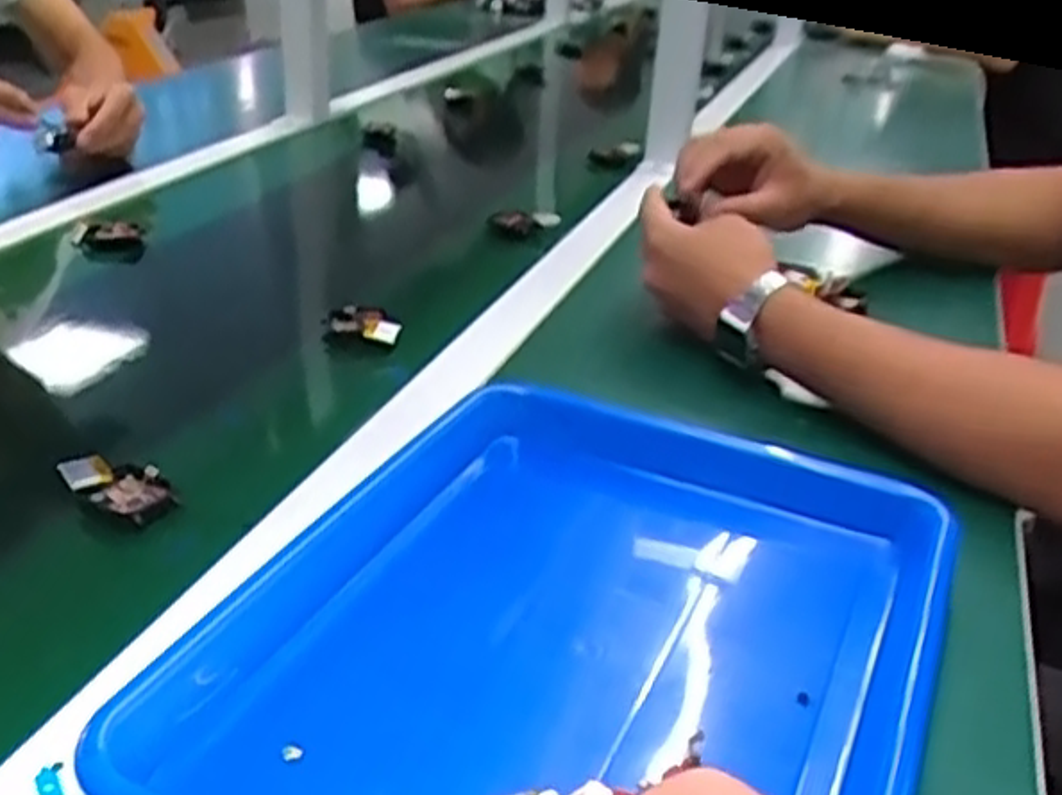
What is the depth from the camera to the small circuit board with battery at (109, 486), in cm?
52.2
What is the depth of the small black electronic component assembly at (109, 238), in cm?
87.4
